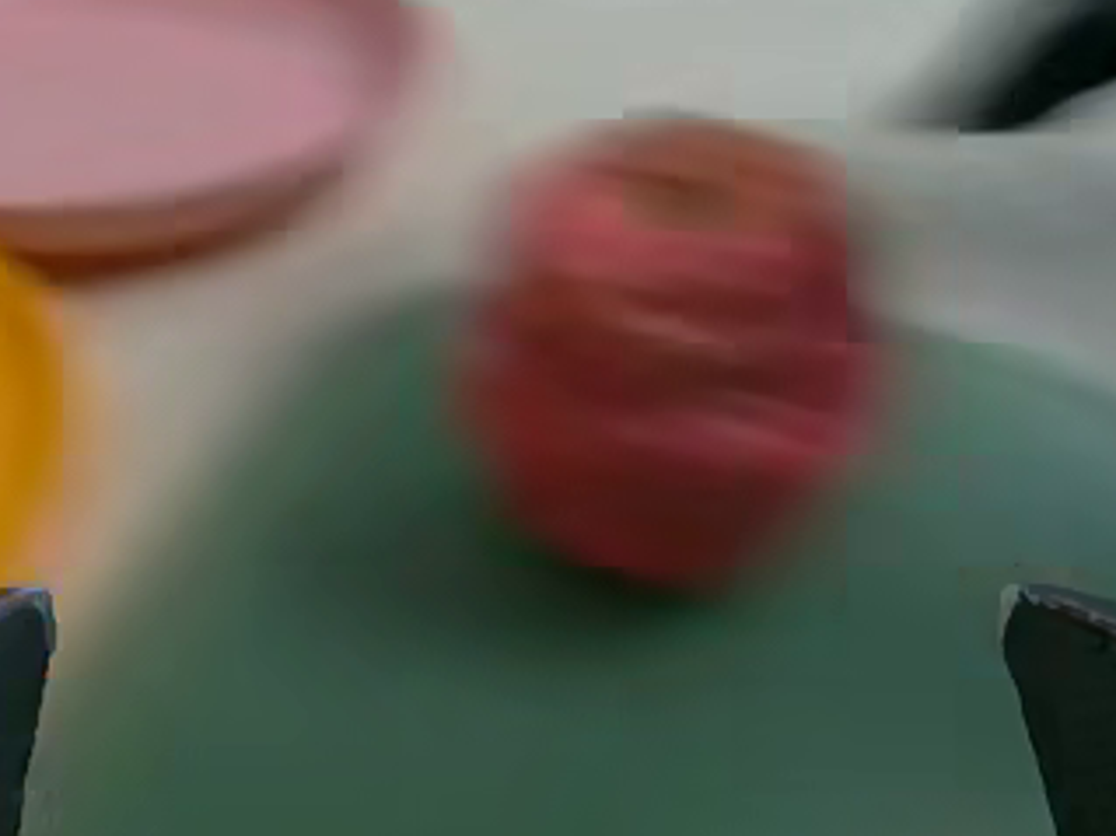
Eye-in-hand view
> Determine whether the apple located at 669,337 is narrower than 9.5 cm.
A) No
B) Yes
B
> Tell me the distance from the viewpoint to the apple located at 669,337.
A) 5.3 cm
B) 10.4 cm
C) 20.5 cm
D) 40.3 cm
C
